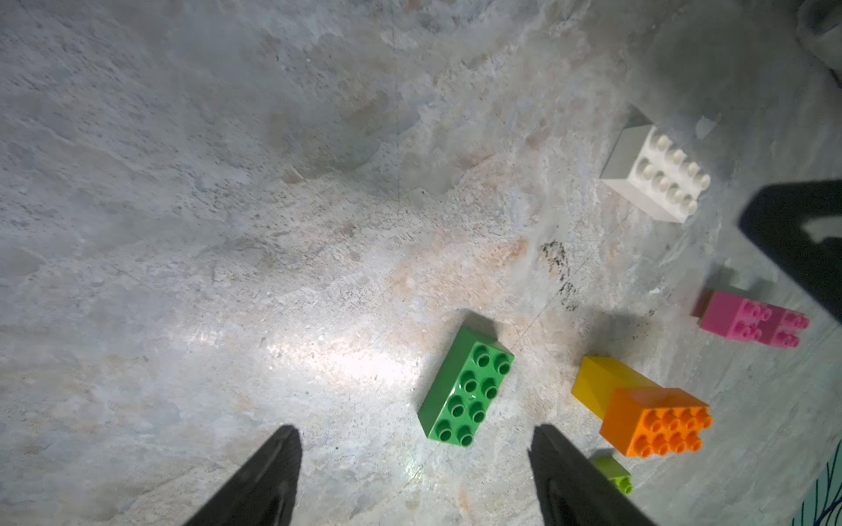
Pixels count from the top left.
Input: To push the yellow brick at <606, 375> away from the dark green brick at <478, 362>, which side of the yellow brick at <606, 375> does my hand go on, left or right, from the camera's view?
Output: left
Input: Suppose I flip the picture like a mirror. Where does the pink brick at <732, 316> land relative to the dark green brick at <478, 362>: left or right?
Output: left
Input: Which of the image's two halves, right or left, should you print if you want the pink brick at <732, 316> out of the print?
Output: left
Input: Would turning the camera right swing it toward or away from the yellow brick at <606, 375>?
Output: toward
